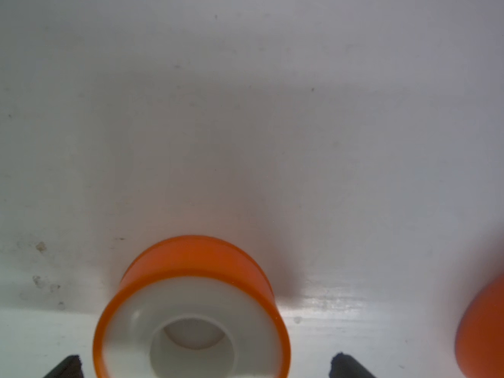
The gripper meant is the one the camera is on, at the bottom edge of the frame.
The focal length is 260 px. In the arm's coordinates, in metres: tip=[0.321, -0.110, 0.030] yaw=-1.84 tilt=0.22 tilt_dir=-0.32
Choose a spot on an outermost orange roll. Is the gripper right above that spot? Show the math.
Outermost orange roll: at (215, 359)
Going straight down, the gripper lands at: (215, 363)
Error right in the picture ≈ 0.001 m
Error up in the picture ≈ -0.002 m
Picture right, in the arm's axes = (cos(yaw), sin(yaw)) = (cos(-1.84), sin(-1.84)) = (-0.266, -0.964)
Picture up, in the arm's axes = (-sin(yaw), cos(yaw)) = (0.964, -0.266)
Move = error right × picture right + error up × picture up = 0.001 × (-0.266, -0.964) + (-0.002) × (0.964, -0.266) = (-0.002, 0.000) m
New position = tip + move = (0.321, -0.110) + (-0.002, 0.000) = (0.319, -0.110) m
Length of the move = √((-0.002)² + 0.000²) = 0.002 m
Lined up (within 0.02 m)? 0.002 < 0.02, so yes
